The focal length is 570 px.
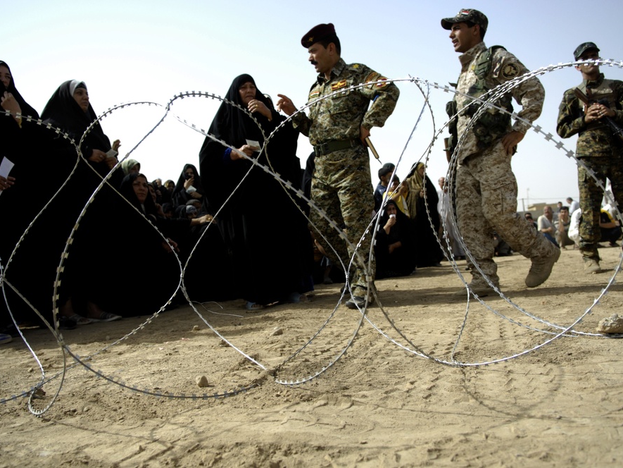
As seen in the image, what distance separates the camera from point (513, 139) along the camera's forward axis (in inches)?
183

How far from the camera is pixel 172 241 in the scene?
19.9 feet

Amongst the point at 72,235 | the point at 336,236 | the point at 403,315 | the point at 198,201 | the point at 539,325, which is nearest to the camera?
the point at 72,235

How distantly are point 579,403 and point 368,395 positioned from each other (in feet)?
2.82

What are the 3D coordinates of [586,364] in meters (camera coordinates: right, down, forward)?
(1.32, 0.63, 2.77)

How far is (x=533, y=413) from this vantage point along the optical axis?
7.29 feet

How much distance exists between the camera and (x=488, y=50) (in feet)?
15.6

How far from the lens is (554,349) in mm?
3055

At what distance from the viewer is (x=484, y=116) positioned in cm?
462

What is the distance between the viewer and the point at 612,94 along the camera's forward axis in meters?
5.81

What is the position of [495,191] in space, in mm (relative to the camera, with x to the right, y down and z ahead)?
(1510, -349, 4700)

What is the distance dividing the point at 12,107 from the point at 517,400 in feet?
14.9

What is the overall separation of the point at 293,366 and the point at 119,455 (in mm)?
1184

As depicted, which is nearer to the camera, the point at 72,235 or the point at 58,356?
the point at 72,235

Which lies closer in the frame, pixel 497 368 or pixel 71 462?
pixel 71 462

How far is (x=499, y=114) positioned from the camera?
4.61 m

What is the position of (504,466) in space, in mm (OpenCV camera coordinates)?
(607, 732, 1805)

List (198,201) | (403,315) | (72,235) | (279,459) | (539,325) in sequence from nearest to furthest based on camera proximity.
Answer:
(279,459), (72,235), (539,325), (403,315), (198,201)

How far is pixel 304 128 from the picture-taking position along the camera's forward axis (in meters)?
5.30

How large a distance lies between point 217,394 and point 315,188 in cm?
289

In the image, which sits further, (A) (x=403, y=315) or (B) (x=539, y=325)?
(A) (x=403, y=315)

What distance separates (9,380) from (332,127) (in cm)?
311

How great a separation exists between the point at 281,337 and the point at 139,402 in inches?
51.6
